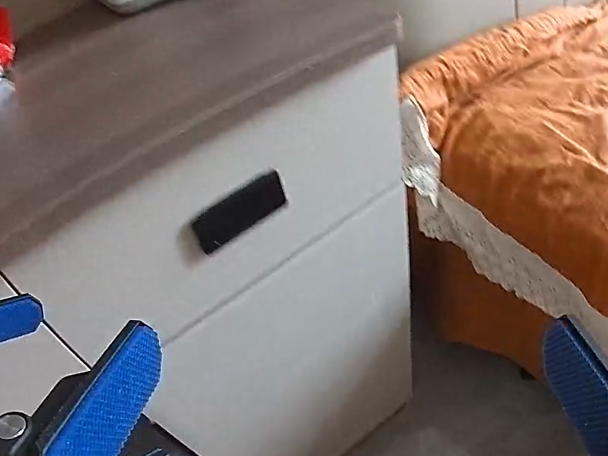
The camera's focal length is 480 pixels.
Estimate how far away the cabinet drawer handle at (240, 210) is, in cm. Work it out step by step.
Physical size ≈ 7.4 cm
Opposite edges: (196, 240), (282, 183)
Apparent size = sqrt((282 - 196)^2 + (240 - 183)^2) = 103 px
Depth = focal length * physical size / apparent size = 480 * 7.4 / 103 = 34.5 cm
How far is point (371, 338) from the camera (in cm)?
57.2
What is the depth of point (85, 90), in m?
0.312
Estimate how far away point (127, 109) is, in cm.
27.9
